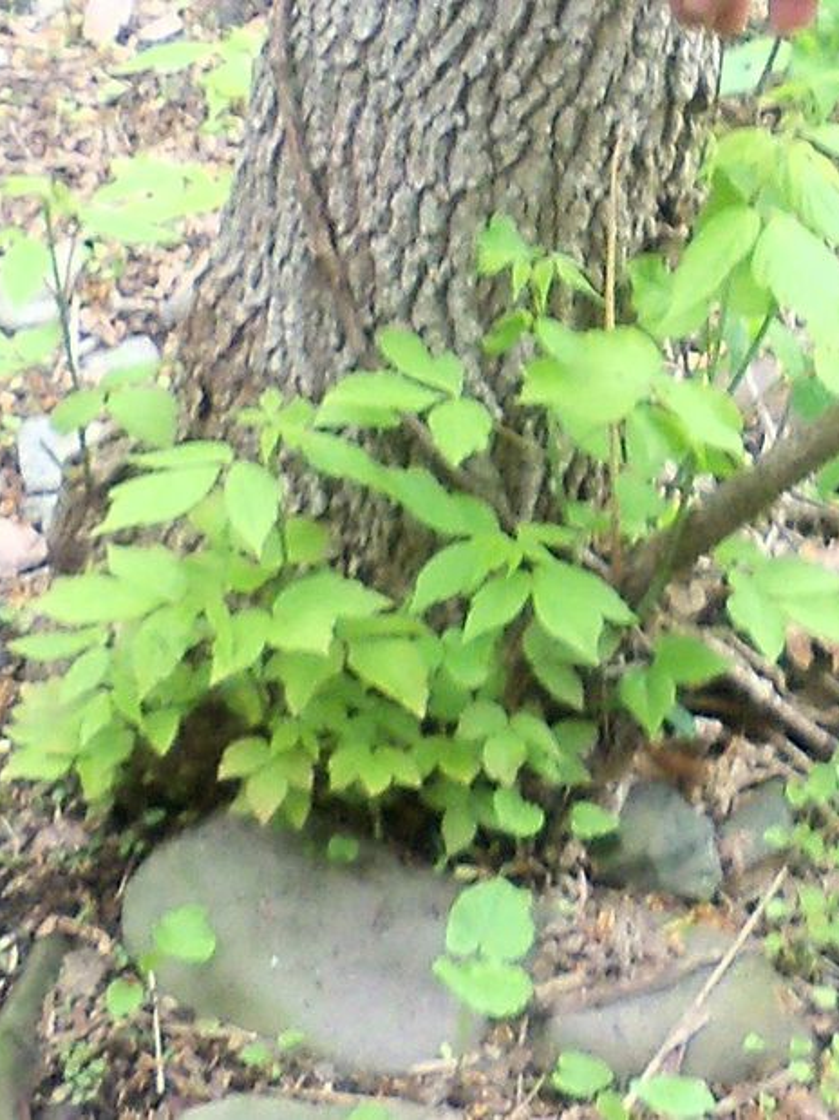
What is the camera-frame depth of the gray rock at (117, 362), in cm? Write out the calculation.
Edge pixels: (82, 365), (161, 354)
True size parallel to the image plane ≈ 16.3 cm
Apparent size = √((161 − 82)² + (365 − 354)²) = 80 px
Focal length ≈ 1460 px
Distance = focal length × true size ÷ apparent size = 1460 × 16.3 ÷ 80 = 297.5 cm
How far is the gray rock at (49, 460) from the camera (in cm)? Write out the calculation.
Edge pixels: (45, 417), (45, 493)
True size parallel to the image plane ≈ 14.7 cm
Apparent size = 493 − 417 = 76 px
Distance = focal length × true size ÷ apparent size = 1460 × 14.7 ÷ 76 = 282.4 cm
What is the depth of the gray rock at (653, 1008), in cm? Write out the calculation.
Edge pixels: (543, 1065), (785, 981)
True size parallel to the image plane ≈ 34.0 cm
Apparent size = √((785 − 543)² + (1065 − 981)²) = 256 px
Distance = focal length × true size ÷ apparent size = 1460 × 34.0 ÷ 256 = 193.9 cm
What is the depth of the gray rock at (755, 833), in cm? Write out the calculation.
Edge pixels: (757, 785), (756, 868)
True size parallel to the image plane ≈ 12.5 cm
Apparent size = √((757 − 756)² + (868 − 785)²) = 83 px
Distance = focal length × true size ÷ apparent size = 1460 × 12.5 ÷ 83 = 219.9 cm
